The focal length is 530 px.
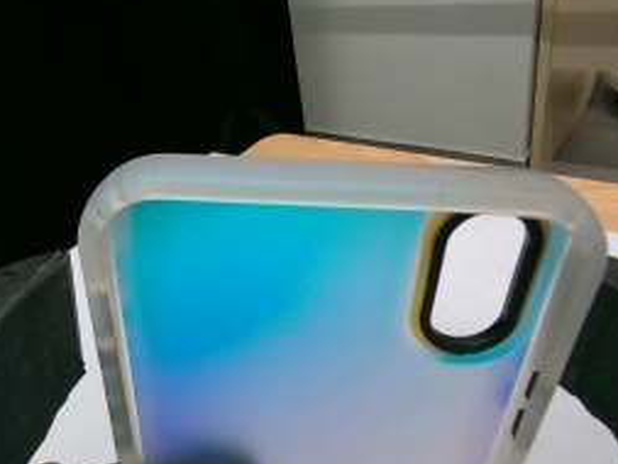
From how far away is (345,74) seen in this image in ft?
5.47

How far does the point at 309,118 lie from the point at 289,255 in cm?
183.7

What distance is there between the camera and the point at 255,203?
0.06 m

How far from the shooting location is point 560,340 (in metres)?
0.07

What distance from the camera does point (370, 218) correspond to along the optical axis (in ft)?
0.22

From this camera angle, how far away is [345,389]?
8.2 cm

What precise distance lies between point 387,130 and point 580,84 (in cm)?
57.9

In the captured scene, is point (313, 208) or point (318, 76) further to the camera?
point (318, 76)

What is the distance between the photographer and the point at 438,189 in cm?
6.7

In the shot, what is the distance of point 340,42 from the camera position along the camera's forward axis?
1.61 metres

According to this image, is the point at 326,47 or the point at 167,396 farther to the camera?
the point at 326,47

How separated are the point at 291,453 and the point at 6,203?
3.804ft

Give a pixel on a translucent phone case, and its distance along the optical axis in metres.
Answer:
[313,360], 0.079 metres

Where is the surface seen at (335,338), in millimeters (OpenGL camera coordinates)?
(4, -15, -77)

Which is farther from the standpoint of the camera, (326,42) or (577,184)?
(326,42)

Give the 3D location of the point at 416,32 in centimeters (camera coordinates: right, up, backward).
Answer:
(28.7, 53.8, -146.4)

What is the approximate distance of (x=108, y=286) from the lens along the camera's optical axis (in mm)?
68

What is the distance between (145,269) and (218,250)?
0.40 inches
